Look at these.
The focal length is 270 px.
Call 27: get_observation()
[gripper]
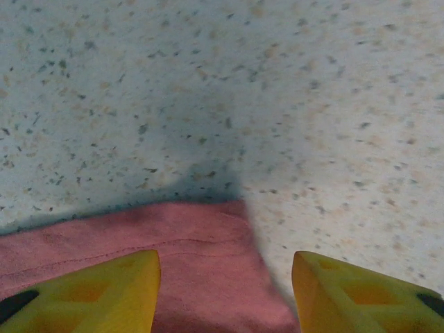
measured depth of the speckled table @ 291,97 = 110 millimeters.
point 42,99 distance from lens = 101 millimeters.
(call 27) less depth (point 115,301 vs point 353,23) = Point 115,301.
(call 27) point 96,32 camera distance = 99 millimeters.
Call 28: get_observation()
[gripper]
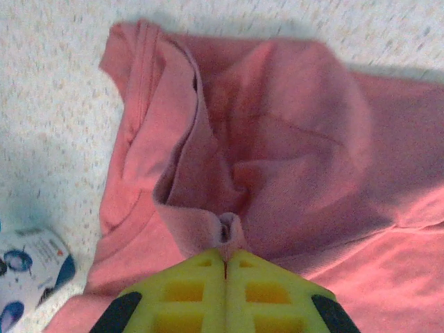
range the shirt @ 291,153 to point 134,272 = 166 millimeters.
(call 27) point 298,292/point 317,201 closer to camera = Point 298,292.
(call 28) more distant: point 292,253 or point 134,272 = Point 134,272.
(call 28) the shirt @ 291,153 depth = 205 millimeters.
